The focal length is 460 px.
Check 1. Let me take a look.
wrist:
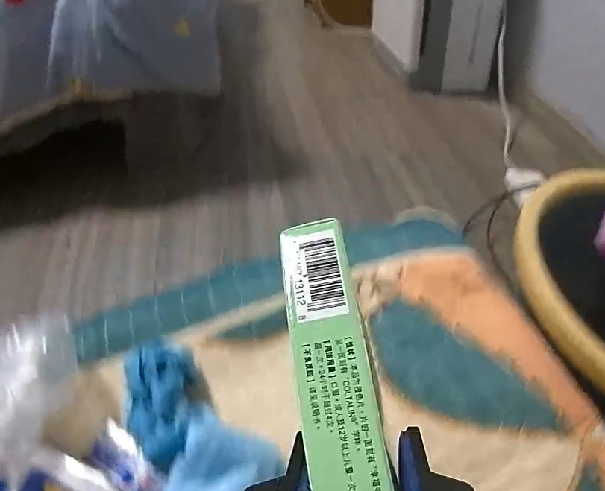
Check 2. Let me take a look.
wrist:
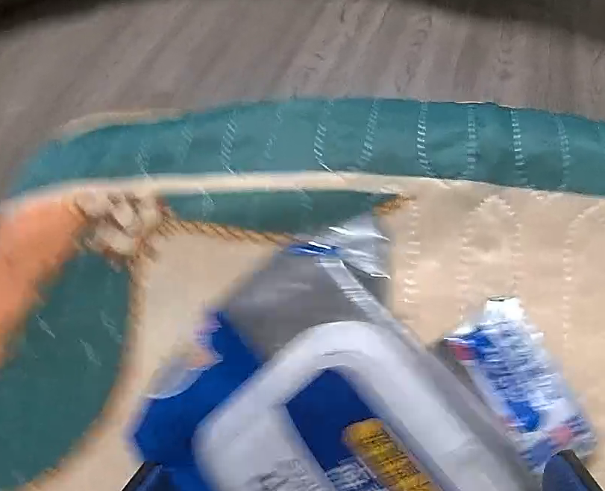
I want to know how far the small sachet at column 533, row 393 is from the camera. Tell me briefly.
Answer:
It's 4.5 inches away.
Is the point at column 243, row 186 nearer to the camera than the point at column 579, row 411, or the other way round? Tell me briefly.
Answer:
The point at column 579, row 411 is the nearer one.
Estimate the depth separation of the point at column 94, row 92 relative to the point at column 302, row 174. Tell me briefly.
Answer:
19.3 inches behind.
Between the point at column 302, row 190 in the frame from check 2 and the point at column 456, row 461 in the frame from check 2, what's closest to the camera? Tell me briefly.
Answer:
The point at column 456, row 461 in the frame from check 2 is closer.
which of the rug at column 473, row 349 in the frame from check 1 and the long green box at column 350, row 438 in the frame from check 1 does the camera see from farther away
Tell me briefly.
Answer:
My answer is the rug.
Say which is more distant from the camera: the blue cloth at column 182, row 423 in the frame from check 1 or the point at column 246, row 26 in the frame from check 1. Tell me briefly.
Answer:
The point at column 246, row 26 in the frame from check 1 sits farther back.
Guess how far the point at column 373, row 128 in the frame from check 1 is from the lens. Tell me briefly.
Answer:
Roughly 38.2 inches.
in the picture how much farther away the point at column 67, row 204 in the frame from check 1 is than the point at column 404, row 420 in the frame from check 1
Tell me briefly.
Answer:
About 23.9 inches.
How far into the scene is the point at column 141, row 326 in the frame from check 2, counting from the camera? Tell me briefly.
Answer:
Estimated at 6.4 inches.
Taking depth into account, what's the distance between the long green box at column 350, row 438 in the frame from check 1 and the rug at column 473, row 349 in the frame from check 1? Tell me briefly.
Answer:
Best guess: 7.3 inches.
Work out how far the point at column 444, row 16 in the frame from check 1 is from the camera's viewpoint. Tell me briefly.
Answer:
It's 38.9 inches away.
